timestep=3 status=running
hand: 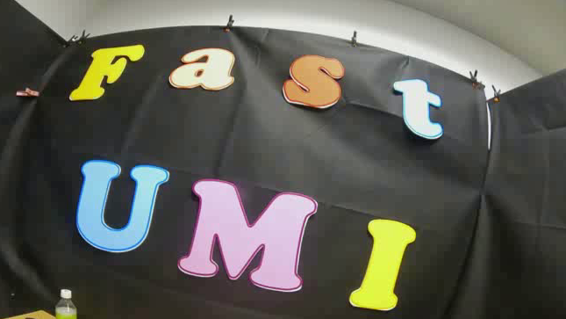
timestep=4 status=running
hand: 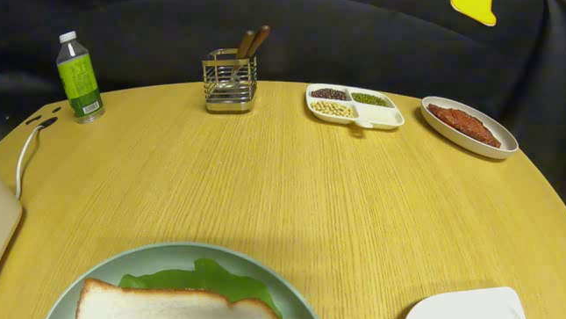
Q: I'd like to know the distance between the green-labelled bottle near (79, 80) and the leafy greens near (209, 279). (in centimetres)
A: 48.0 cm.
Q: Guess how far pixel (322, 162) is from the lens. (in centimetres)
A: 34.6 cm.
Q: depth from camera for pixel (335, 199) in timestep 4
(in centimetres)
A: 29.0 cm.
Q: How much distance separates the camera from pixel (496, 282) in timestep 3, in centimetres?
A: 66.9 cm.
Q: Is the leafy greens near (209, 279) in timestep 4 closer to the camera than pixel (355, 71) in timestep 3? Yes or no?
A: Yes.
